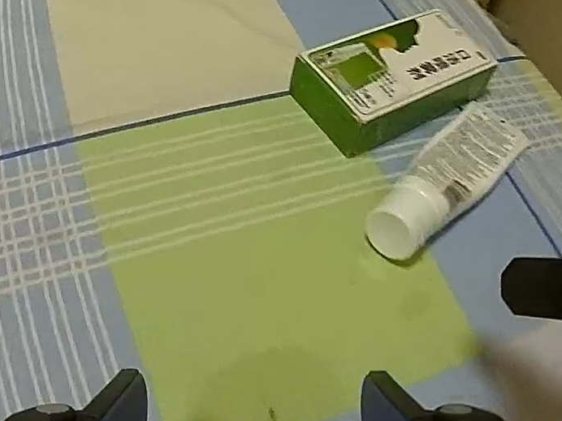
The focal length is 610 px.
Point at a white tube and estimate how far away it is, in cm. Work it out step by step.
Location: (445, 182)
Endpoints: (413, 159), (468, 209)
Apparent span = √((468 − 413)² + (209 − 159)²) = 74 px
True span ≈ 3.8 cm
Depth = focal length × true span ÷ apparent span = 610 × 3.8 ÷ 74 = 31.3 cm
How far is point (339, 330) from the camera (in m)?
0.267
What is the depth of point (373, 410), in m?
0.135
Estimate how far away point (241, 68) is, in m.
0.345
